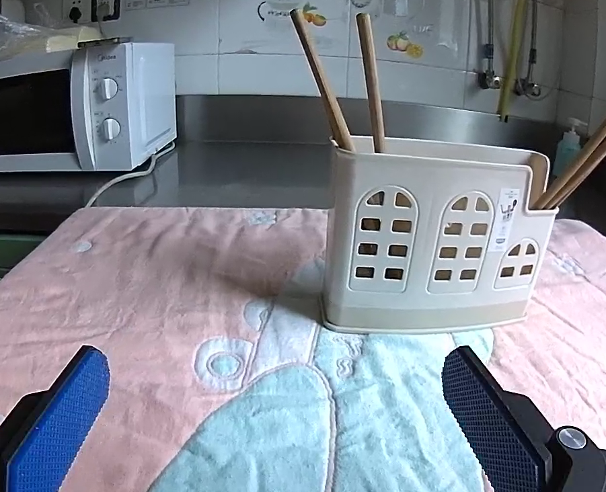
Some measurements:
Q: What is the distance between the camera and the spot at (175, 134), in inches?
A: 40.6 inches
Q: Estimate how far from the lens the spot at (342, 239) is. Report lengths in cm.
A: 30.1 centimetres
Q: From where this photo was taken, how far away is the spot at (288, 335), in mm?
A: 321 millimetres
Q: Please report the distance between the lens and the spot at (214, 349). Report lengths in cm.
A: 29.7 centimetres
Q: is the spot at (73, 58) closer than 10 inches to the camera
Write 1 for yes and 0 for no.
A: 0
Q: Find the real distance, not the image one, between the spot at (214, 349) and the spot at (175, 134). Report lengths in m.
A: 0.865 metres
